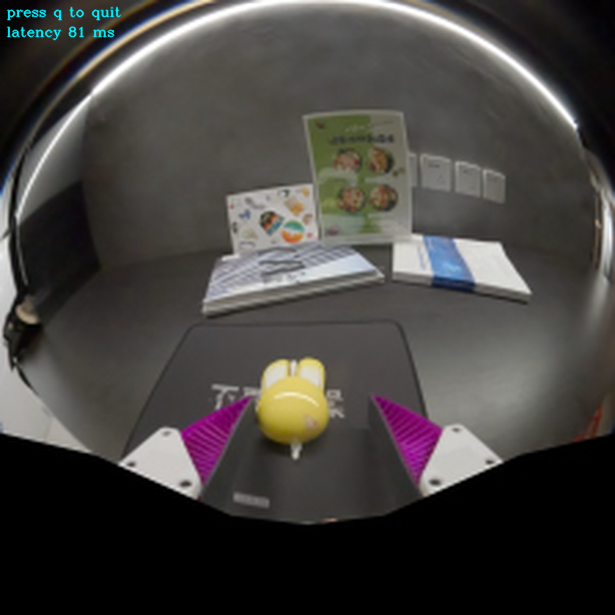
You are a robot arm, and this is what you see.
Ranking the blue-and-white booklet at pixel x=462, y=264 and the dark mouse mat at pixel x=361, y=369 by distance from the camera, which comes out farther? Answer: The blue-and-white booklet.
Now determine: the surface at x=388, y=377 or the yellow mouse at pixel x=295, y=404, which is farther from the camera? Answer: The surface at x=388, y=377.
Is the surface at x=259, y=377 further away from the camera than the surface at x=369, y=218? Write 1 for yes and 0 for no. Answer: 0
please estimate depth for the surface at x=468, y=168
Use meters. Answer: 0.44 m.
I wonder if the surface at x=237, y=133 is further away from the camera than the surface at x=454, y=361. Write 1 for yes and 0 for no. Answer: 1
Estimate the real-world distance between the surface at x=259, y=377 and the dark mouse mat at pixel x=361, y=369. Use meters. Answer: 0.11 m.
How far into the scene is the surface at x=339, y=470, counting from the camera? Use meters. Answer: 0.16 m.
